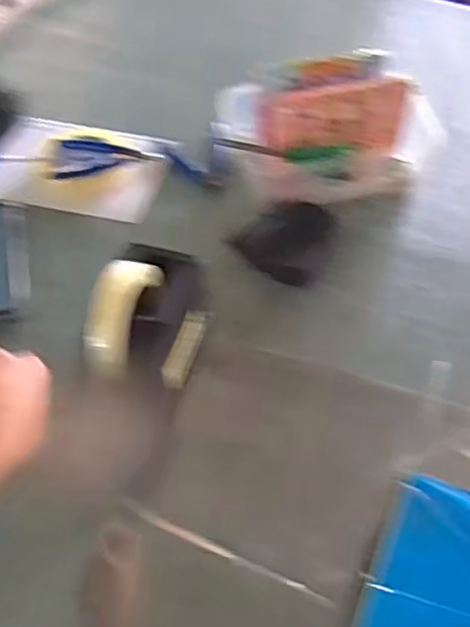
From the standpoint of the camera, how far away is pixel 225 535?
0.583 metres

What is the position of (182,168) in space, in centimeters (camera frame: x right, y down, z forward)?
(-6.0, -16.7, 81.2)

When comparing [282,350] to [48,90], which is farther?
[48,90]

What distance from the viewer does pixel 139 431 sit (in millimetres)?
599

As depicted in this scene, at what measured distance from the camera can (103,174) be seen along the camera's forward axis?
0.815 meters

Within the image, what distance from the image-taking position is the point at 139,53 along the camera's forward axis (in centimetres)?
119.5

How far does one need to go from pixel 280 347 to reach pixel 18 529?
0.293 meters

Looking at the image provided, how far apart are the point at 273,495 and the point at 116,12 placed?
0.910 meters

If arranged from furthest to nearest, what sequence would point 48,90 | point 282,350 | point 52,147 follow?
point 48,90 → point 52,147 → point 282,350

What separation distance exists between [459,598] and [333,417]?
0.216 meters

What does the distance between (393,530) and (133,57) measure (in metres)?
0.982

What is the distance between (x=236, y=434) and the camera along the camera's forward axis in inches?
24.32

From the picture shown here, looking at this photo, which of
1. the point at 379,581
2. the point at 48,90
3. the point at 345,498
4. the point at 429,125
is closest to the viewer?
the point at 379,581

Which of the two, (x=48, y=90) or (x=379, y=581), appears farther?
(x=48, y=90)

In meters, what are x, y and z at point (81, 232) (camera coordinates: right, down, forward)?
(-0.169, -0.086, 0.756)

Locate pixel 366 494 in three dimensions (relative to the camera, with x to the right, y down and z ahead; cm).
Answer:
(12.3, 16.8, 58.2)

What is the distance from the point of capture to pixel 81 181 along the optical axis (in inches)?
31.84

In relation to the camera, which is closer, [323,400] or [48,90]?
[323,400]

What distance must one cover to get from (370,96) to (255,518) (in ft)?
1.508

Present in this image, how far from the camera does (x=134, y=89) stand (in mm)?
1205

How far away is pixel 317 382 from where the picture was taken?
0.633 m

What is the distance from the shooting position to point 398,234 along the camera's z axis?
759 mm

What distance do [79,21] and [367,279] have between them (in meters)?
0.734
